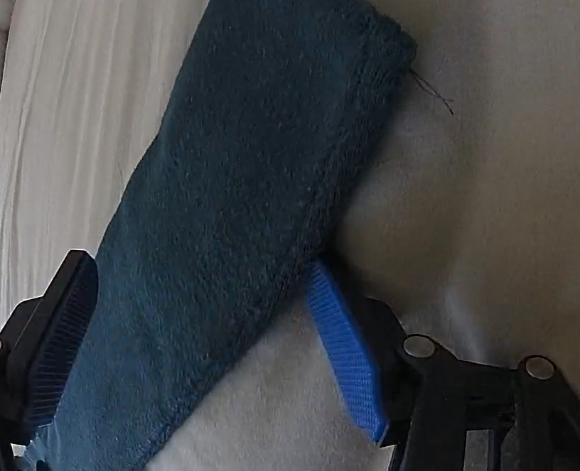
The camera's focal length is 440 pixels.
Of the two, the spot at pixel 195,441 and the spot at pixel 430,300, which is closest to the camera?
That's the spot at pixel 430,300.
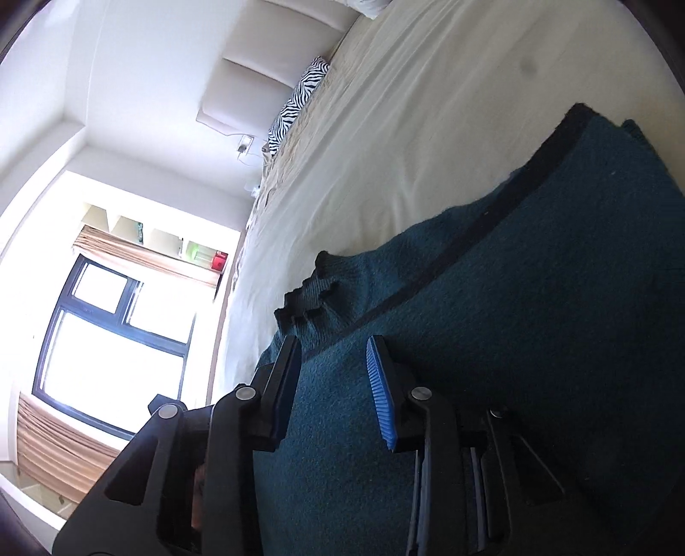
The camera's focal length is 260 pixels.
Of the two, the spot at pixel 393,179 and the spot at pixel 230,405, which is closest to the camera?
That's the spot at pixel 230,405.
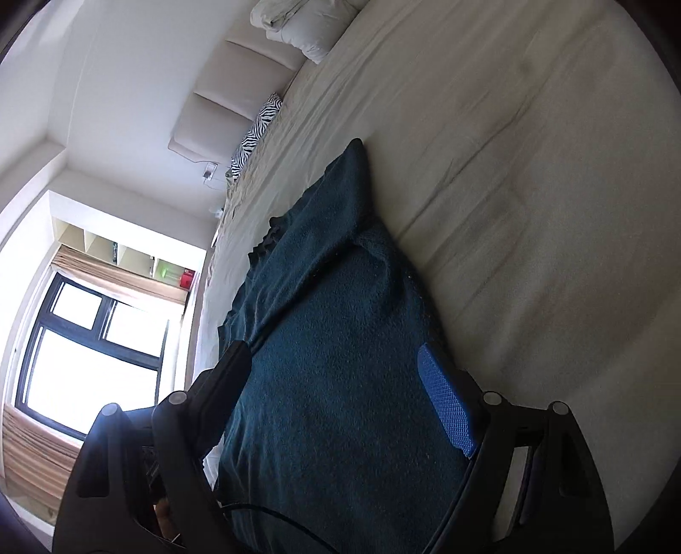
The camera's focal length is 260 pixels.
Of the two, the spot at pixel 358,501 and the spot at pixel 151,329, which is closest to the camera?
That's the spot at pixel 358,501.
